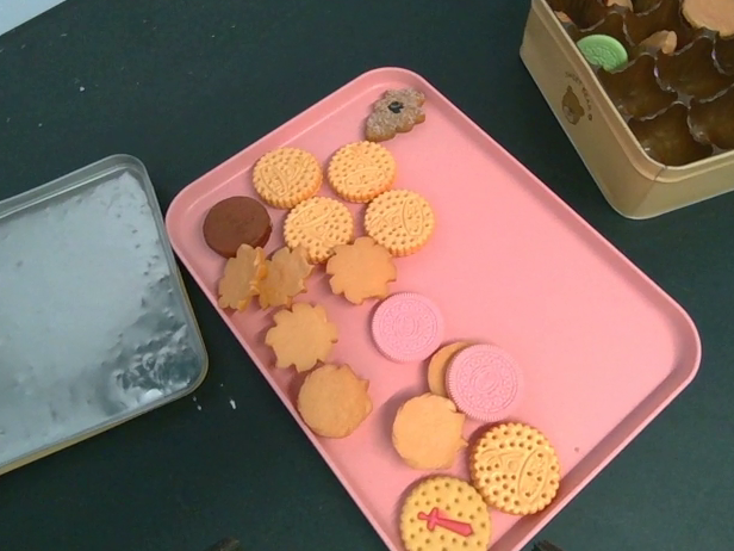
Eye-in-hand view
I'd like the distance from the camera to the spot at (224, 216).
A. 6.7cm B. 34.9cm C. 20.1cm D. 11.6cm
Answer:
B.
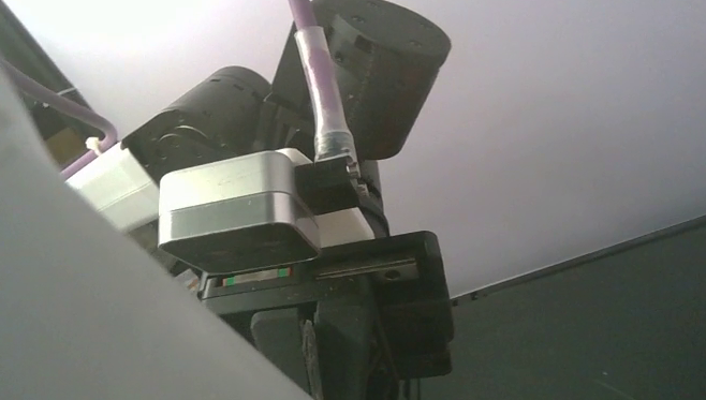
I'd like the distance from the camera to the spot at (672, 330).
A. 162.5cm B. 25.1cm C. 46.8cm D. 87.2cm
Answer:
C.
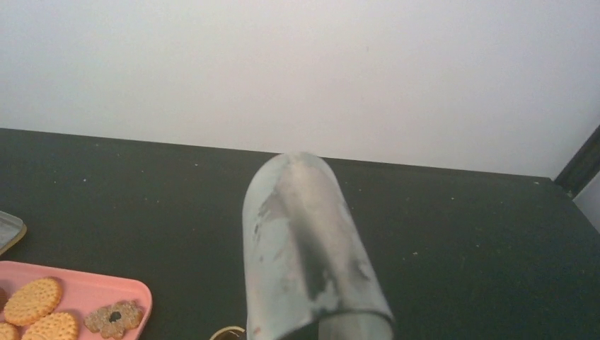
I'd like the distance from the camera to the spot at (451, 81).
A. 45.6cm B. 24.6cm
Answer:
A.
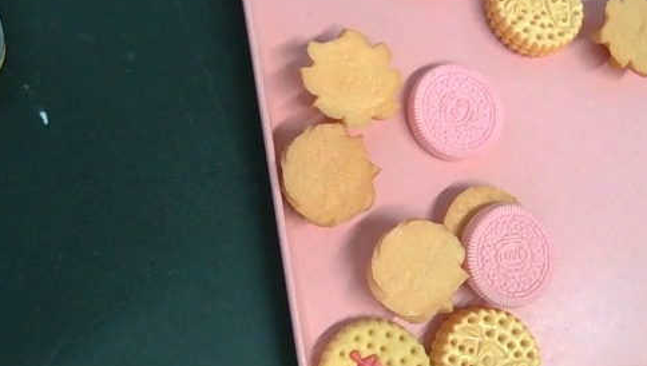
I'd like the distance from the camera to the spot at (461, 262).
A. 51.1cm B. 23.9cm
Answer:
B.
